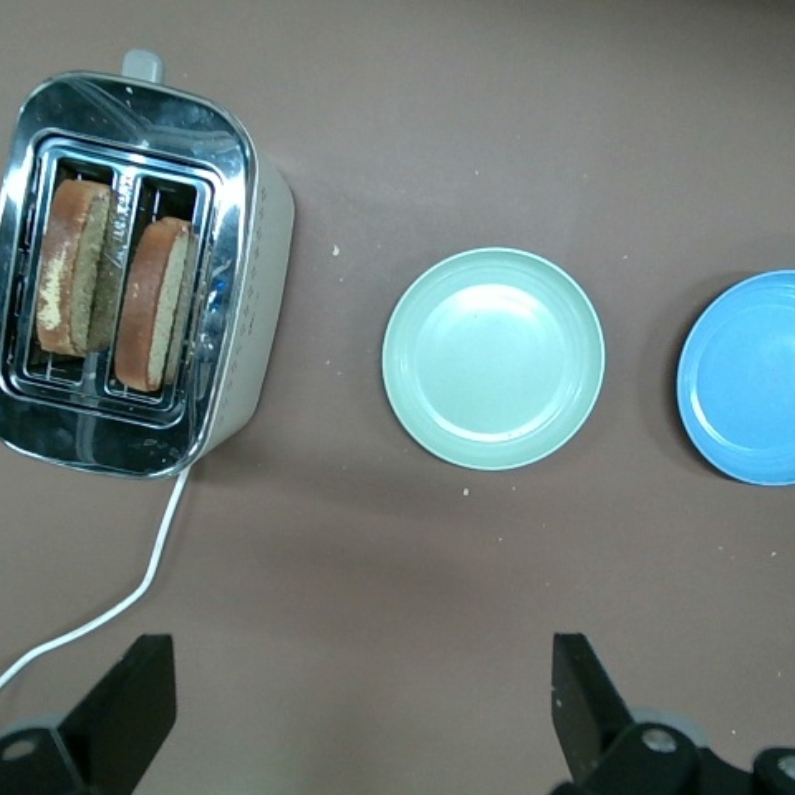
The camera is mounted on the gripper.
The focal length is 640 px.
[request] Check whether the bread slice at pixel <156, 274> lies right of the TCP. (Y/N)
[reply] N
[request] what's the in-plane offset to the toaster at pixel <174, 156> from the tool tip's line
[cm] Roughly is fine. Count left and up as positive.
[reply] (13, 19)
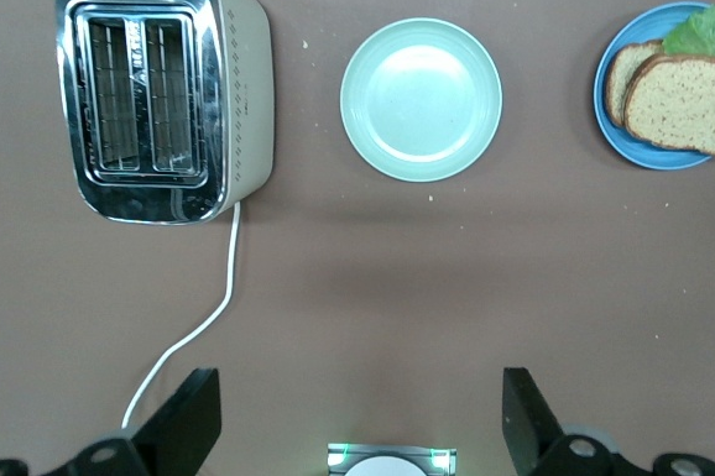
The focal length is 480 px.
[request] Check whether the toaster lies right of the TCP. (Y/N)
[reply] N
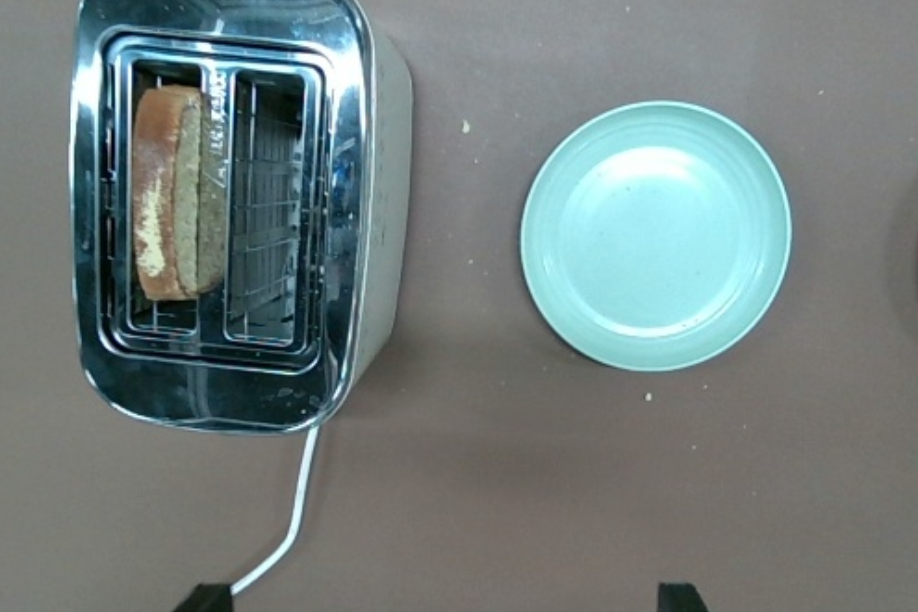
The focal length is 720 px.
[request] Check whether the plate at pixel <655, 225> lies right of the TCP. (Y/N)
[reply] Y
